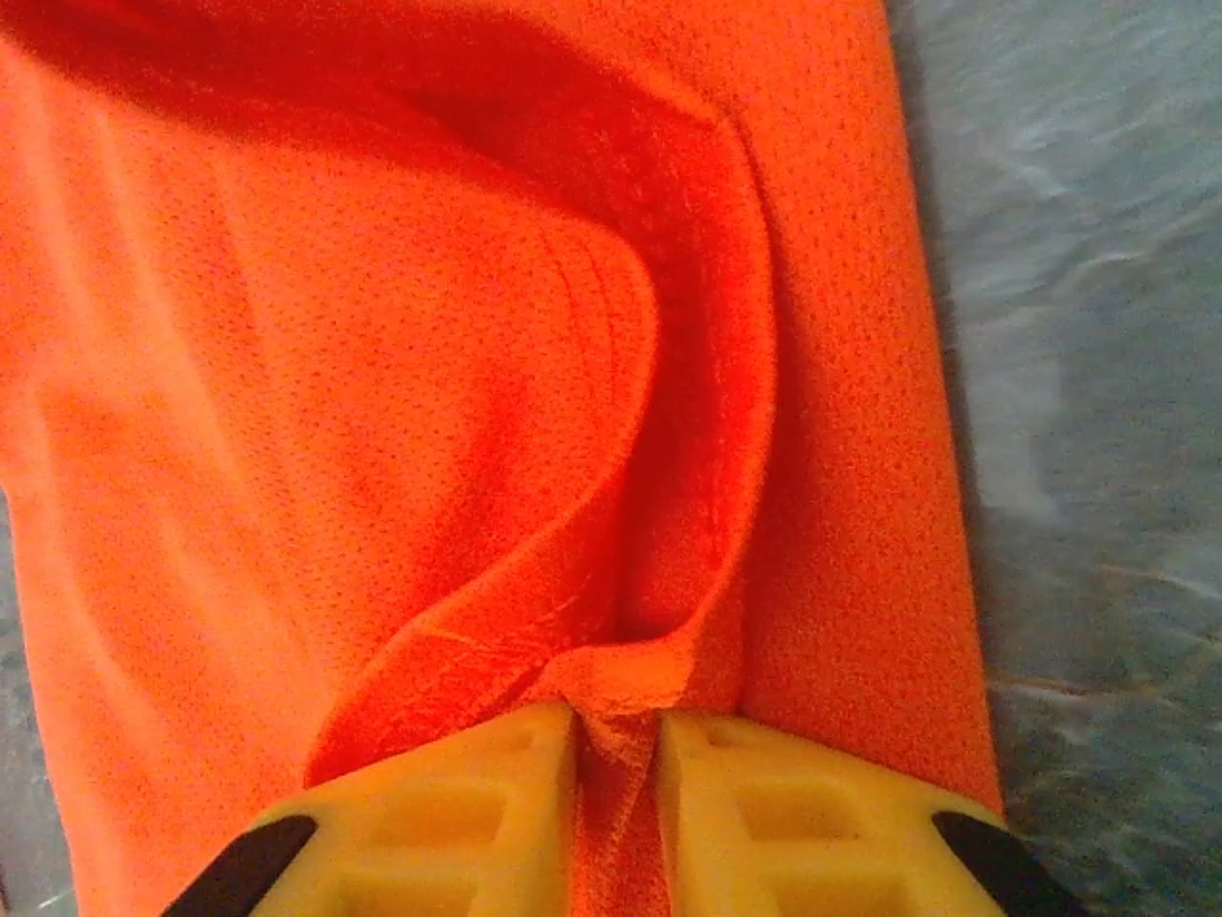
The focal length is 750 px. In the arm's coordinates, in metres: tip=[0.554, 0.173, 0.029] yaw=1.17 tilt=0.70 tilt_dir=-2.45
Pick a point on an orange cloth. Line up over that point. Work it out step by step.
Orange cloth: pixel (468, 352)
Where the gripper would land: (621, 733)
Offset right in the image: about -0.018 m
Offset up in the image: about 0.048 m
Image right, in the arm's axes = (cos(yaw), sin(yaw)) = (cos(1.17), sin(1.17)) = (0.390, 0.921)
Image up, in the arm's axes = (-sin(yaw), cos(yaw)) = (-0.921, 0.390)
Move = offset right * image right + offset up * image up = -0.018 * (0.390, 0.921) + 0.048 * (-0.921, 0.390) = (-0.051, 0.002) m
Target = tip + move = (0.554, 0.173) + (-0.051, 0.002) = (0.503, 0.175) m
Length of the move = sqrt((-0.051)^2 + 0.002^2) = 0.051 m
Already lined up (within 0.02 m)? 0.051 >= 0.02, so no
